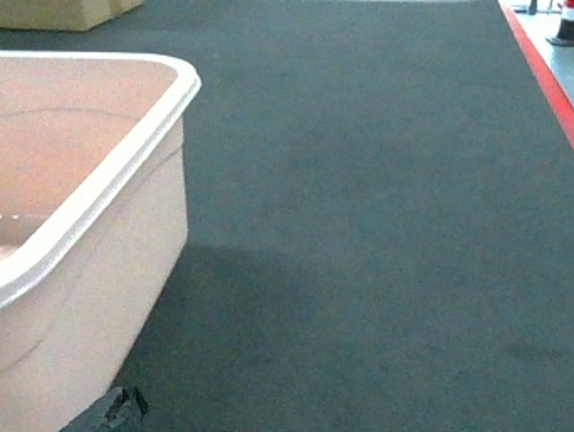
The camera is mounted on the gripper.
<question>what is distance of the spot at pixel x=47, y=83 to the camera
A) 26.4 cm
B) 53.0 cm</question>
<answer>B</answer>
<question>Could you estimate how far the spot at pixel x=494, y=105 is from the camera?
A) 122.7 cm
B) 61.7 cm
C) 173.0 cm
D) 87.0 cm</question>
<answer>D</answer>
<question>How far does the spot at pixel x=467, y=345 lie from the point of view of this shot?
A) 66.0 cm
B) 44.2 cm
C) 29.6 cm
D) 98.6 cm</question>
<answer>B</answer>
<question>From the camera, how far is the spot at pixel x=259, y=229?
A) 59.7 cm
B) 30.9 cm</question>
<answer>A</answer>
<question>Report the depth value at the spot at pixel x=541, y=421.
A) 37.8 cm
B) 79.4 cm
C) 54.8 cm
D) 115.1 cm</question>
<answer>A</answer>
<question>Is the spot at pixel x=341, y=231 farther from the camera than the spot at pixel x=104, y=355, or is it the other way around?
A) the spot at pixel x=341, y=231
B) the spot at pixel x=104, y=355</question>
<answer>A</answer>
